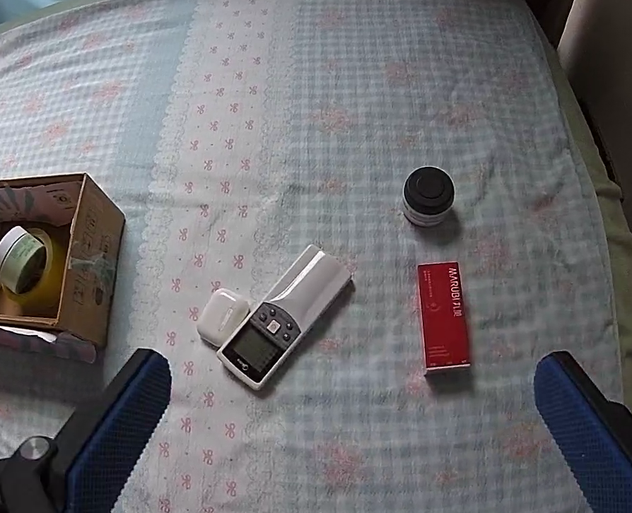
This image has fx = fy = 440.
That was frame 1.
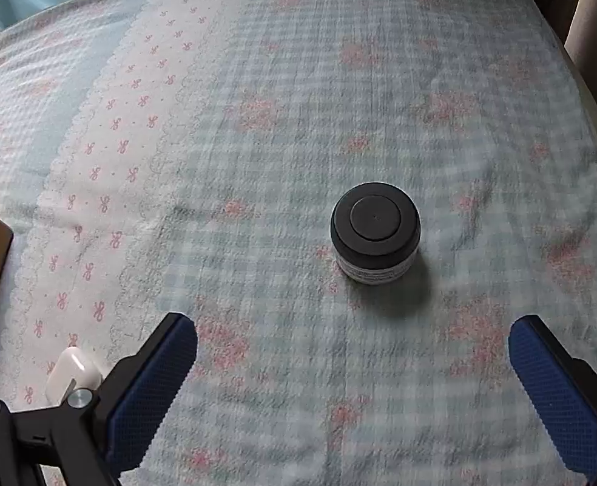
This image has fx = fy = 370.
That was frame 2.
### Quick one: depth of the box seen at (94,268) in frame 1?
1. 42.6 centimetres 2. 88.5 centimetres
1.

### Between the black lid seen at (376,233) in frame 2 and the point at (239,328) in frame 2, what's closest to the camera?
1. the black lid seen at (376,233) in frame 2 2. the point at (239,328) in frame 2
1.

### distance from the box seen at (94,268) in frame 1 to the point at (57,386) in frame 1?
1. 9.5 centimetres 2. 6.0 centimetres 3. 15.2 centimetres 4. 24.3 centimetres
3.

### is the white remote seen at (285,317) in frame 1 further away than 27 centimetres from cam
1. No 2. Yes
2.

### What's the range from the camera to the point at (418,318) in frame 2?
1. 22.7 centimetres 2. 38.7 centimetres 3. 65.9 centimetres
1.

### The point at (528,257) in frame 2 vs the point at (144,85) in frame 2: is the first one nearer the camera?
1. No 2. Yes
2.

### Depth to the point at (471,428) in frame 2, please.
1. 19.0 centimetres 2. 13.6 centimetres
1.

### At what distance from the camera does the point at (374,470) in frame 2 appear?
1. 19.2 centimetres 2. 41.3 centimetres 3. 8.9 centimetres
1.

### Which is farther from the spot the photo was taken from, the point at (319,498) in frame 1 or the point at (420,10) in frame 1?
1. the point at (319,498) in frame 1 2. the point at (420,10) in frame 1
2.

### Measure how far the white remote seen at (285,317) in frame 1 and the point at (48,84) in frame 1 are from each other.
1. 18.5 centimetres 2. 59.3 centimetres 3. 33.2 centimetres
2.

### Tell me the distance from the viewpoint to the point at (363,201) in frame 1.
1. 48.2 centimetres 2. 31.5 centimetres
1.

